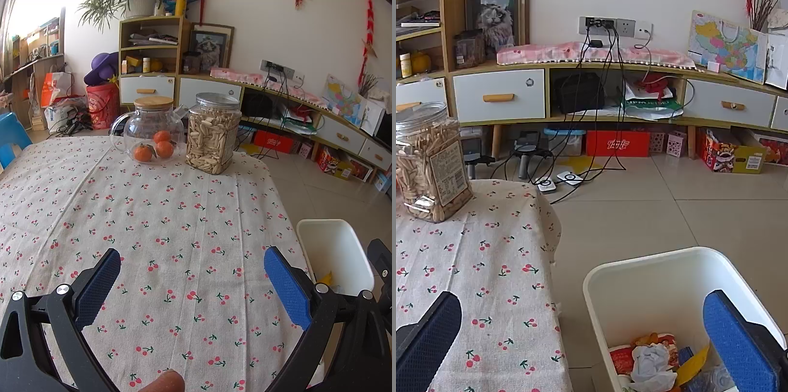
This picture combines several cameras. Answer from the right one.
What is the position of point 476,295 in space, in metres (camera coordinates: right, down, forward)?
(-0.118, 0.101, 0.278)

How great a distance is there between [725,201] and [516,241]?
901 millimetres

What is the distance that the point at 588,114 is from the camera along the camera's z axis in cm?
114.4

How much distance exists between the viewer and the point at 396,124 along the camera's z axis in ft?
1.035

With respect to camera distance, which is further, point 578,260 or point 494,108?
point 494,108

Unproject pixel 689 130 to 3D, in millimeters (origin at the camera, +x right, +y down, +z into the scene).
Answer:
(434, -295, 1268)

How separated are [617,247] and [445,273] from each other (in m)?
0.578

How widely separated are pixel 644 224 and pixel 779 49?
108.4cm

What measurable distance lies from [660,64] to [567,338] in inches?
39.84

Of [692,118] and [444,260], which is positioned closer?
[444,260]

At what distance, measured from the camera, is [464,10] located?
106.5 centimetres

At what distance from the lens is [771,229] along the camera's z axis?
907mm

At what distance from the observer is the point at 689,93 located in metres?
1.130

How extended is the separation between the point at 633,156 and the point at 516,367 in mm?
1164

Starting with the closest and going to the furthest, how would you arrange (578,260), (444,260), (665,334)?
(444,260), (665,334), (578,260)

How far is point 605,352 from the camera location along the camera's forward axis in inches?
11.14

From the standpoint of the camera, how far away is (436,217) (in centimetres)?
36.9

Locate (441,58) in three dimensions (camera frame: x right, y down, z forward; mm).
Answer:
(-674, -632, 1131)

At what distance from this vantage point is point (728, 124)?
47.59 inches

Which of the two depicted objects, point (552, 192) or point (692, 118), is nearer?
point (552, 192)

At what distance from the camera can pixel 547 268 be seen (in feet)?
1.094

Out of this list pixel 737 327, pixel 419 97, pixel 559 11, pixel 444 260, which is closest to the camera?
pixel 737 327

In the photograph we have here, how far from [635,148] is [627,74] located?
12.81 inches
